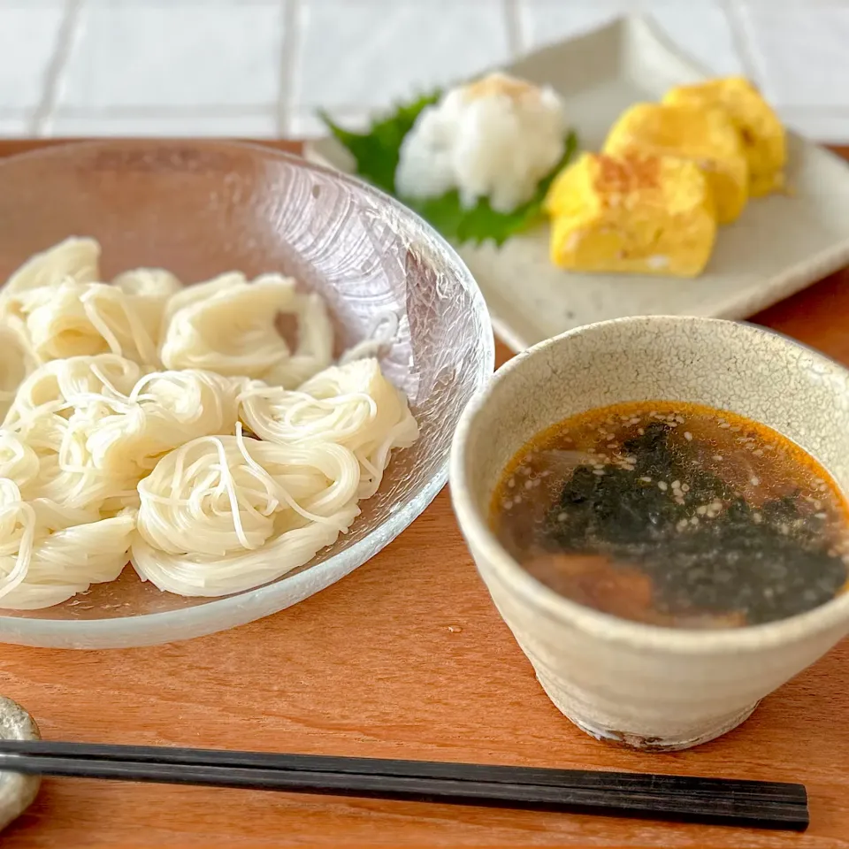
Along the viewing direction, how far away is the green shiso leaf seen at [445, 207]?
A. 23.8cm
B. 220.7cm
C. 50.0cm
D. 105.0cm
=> C.
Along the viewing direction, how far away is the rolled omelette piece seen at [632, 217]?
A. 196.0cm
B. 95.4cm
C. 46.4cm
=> C.
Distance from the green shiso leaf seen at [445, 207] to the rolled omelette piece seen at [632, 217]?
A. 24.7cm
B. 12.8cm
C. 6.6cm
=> C.
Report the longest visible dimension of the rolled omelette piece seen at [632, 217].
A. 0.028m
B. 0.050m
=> B.
